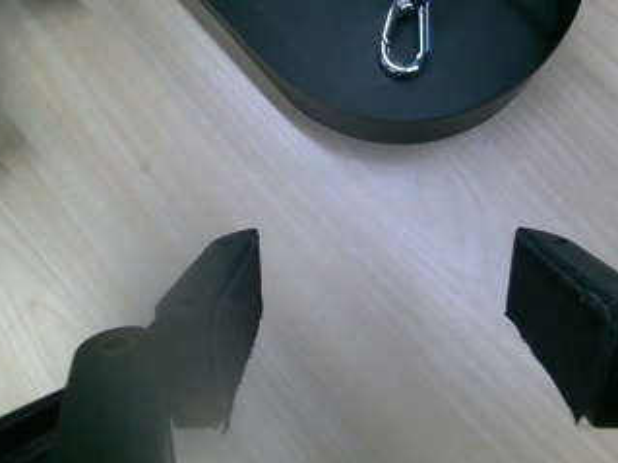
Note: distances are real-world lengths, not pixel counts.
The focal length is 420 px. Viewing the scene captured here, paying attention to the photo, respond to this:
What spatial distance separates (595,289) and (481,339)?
0.399 ft

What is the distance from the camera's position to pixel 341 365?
187mm

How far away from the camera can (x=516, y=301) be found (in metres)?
0.094

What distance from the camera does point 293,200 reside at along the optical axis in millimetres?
200

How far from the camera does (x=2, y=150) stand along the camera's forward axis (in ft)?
0.736

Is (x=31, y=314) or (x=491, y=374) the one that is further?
(x=31, y=314)

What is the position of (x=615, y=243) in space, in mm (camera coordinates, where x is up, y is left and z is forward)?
(-5, -138, 177)

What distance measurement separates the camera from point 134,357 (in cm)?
6.6

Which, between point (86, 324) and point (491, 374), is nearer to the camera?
point (491, 374)

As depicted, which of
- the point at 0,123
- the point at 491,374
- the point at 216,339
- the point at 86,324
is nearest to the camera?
the point at 216,339

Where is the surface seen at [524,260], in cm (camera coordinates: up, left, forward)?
(-0.6, -4.8, 8.9)

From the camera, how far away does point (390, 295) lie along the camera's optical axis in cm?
18.8

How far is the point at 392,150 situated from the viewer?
0.645 feet

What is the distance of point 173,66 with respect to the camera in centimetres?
21.7

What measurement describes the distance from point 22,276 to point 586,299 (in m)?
0.234

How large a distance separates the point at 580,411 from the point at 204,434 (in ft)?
0.537

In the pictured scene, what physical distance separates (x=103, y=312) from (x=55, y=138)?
9.1 centimetres

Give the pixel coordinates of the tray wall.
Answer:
[394, 121]
